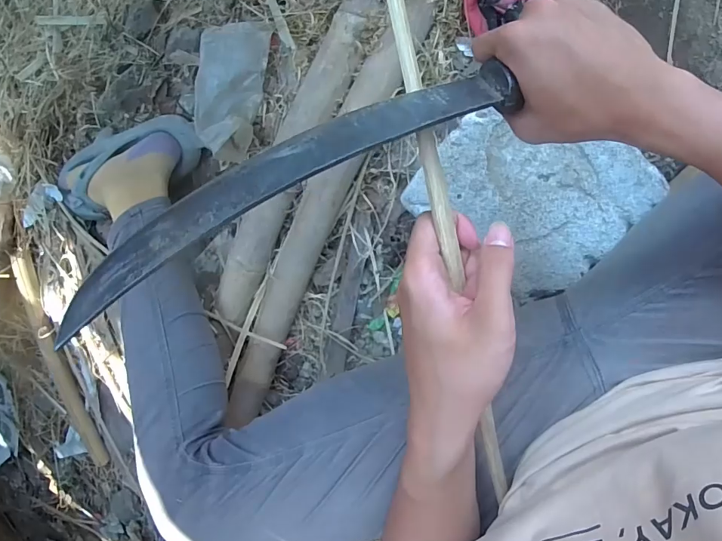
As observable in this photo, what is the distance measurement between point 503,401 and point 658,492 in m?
0.161

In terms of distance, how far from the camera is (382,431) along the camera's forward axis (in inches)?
14.20

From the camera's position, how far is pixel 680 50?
1.330ft

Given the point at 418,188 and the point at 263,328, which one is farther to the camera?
the point at 263,328

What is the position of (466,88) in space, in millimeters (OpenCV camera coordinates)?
(55, -107, 251)

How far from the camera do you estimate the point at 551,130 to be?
24.6cm

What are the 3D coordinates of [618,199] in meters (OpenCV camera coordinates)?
(0.237, -0.074, 0.386)

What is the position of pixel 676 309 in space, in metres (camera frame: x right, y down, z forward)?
(0.223, 0.023, 0.275)

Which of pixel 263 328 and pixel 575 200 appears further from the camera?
pixel 263 328

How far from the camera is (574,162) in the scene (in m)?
0.390

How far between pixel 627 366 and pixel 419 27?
0.387m

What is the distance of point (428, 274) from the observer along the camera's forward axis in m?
0.261

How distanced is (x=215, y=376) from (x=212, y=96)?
337 mm

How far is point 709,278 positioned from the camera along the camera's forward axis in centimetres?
26.4

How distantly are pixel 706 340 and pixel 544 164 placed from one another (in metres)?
0.215

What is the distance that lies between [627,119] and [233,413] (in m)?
0.590

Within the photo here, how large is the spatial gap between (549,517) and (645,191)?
0.314 meters

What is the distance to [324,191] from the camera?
51.0cm

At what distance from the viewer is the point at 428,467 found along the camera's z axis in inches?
10.31

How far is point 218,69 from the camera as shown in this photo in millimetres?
533
